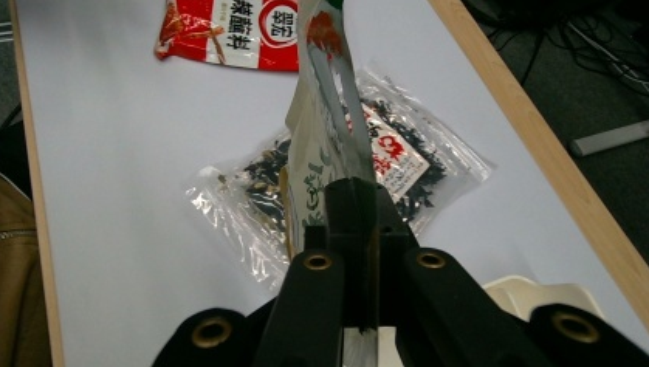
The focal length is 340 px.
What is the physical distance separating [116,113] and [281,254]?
0.226m

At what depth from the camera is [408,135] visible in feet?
1.198

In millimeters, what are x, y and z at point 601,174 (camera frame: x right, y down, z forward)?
(1063, -36, 1285)

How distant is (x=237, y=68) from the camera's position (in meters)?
0.388

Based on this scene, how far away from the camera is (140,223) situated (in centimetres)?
30.7

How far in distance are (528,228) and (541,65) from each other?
1.429m

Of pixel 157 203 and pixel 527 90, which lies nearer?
pixel 157 203

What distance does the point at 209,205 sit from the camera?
0.323 meters

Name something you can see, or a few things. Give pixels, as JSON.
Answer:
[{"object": "clear bag", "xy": [398, 163]}, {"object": "packet", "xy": [324, 129]}]

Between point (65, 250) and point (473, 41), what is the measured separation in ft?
1.835

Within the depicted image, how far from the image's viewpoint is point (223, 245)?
1.020ft

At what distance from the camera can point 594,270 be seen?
36.0cm

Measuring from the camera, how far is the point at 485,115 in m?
0.420

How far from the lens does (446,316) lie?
0.055 meters

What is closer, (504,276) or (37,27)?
(504,276)

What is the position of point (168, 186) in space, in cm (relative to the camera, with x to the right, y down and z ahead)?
(-15.1, 0.3, 32.3)

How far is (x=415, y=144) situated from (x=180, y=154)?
24.5 cm

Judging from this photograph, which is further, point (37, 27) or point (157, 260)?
point (37, 27)
